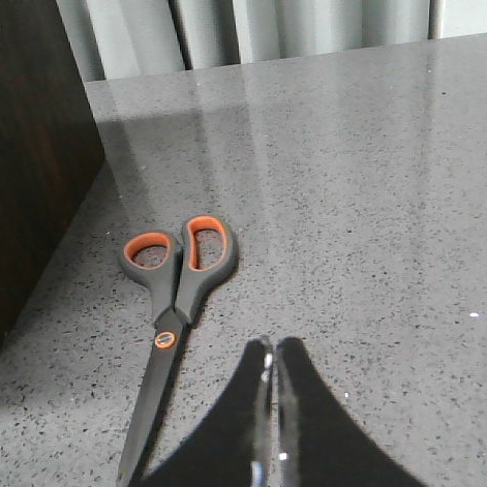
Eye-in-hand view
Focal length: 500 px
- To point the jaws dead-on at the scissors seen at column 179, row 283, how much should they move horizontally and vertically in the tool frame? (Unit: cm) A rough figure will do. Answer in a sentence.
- It's 5 centimetres to the left and 6 centimetres down in the gripper's frame.
